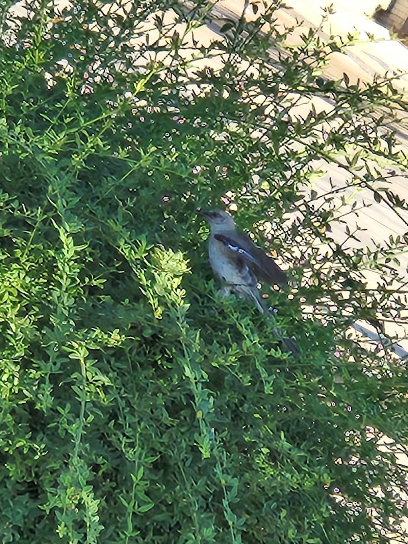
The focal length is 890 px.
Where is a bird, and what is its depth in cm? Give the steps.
Location: (241, 264)
Edges: (200, 209), (298, 353)
Span in the image = √((298 − 200)² + (353 − 209)²) = 174 px
Real span ≈ 22.5 cm
Depth = focal length × real span ÷ span in the image = 890 × 22.5 ÷ 174 = 115.1 cm
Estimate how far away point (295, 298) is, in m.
1.172
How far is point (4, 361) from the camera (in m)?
0.968
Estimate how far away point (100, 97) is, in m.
1.103
